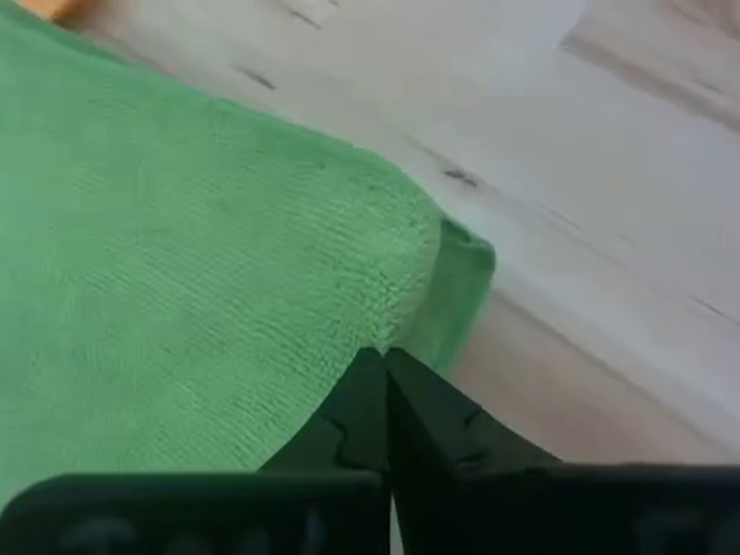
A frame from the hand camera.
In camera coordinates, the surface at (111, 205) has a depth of 16 cm.
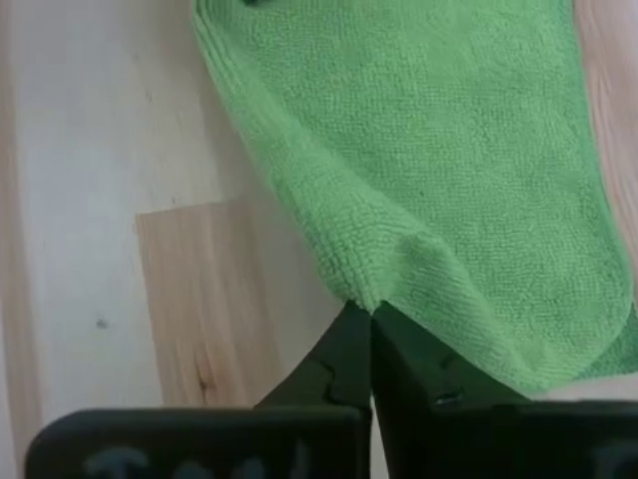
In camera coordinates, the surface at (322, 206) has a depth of 12 cm.
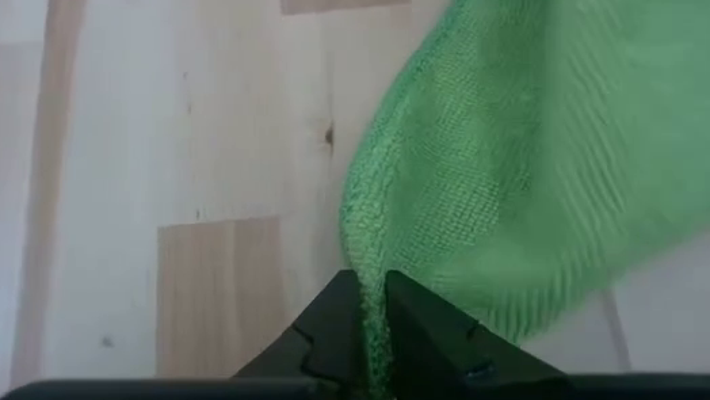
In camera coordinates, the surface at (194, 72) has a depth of 15 cm.
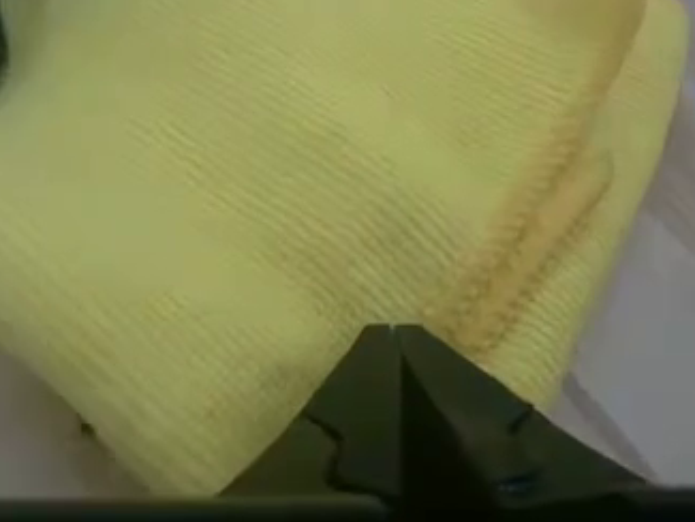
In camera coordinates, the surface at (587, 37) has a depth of 14 cm.
